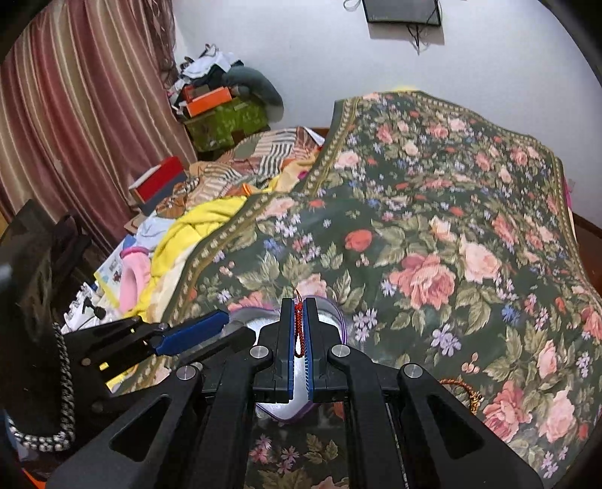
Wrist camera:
Which is closest to the camera between the surface at [182, 184] and the surface at [158, 272]? Answer in a sentence.

Of the two, the surface at [182, 184] and the surface at [158, 272], the one nearest the camera is the surface at [158, 272].

Estimate how far from the lens the surface at [240, 357] is. Measure in meters. Answer in a sentence.

The depth of the surface at [240, 357] is 0.074 metres.

How much more depth does the surface at [208, 205] have than the surface at [424, 245] in meters? Answer in a sentence.

The distance from the camera to the surface at [208, 205] minus the distance to the surface at [424, 245] comes out to 0.232 metres.

What's nearer the camera in this picture, the surface at [383, 425] or the surface at [116, 309]? Answer in a sentence.

In the depth comparison of the surface at [383, 425] and the surface at [116, 309], the closer one is the surface at [383, 425].

What's the distance between the surface at [424, 245] and the surface at [240, 357] in meters? Answer in a sentence.

A string stretched from the surface at [424, 245] to the surface at [240, 357] would measure 0.200 metres.

